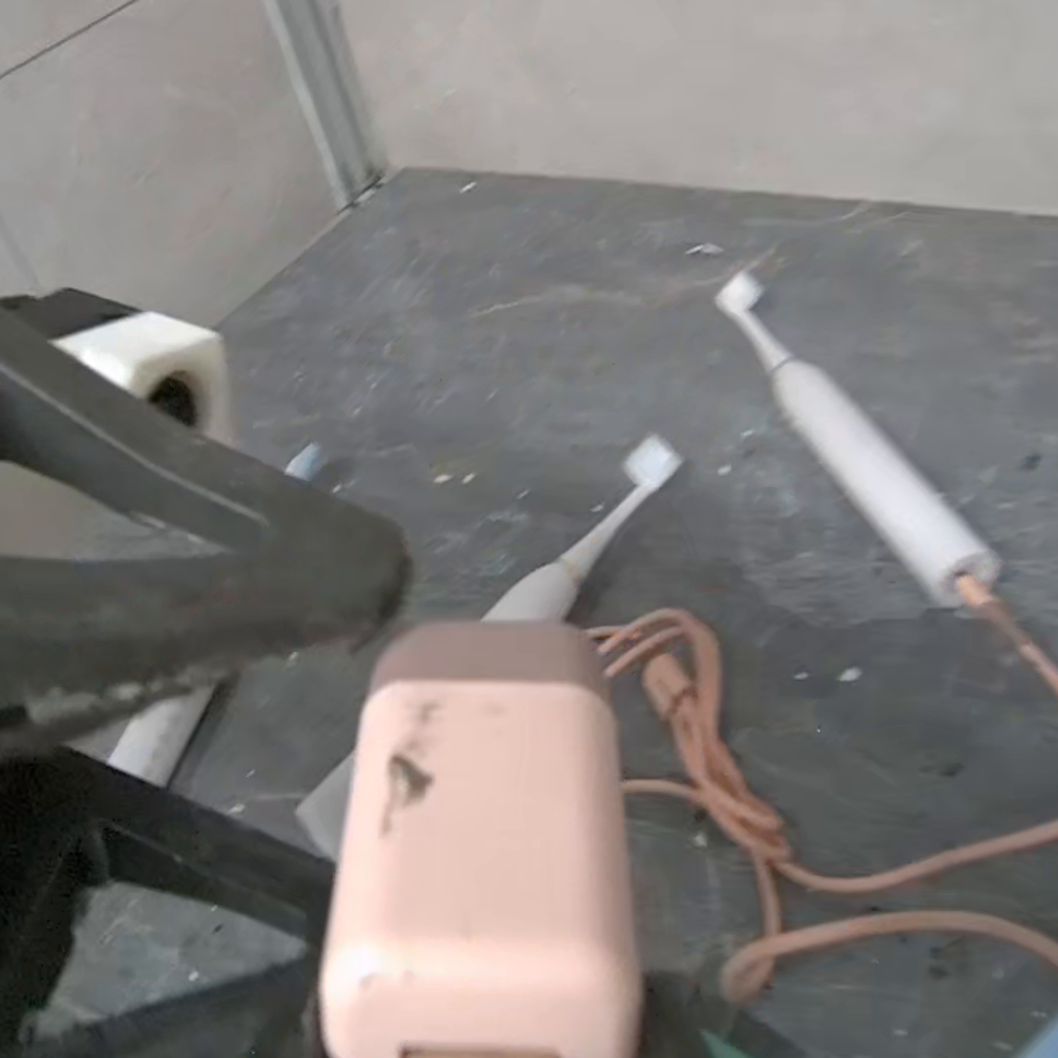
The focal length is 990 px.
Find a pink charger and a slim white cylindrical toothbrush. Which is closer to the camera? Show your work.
Pink charger: at (477, 920), depth ≈ 8.4 cm
Slim white cylindrical toothbrush: at (870, 467), depth ≈ 38.4 cm
Comparison: 8.4 < 38.4
Closer to the camera: pink charger
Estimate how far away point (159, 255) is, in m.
0.723
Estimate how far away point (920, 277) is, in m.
0.491
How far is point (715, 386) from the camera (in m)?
0.475
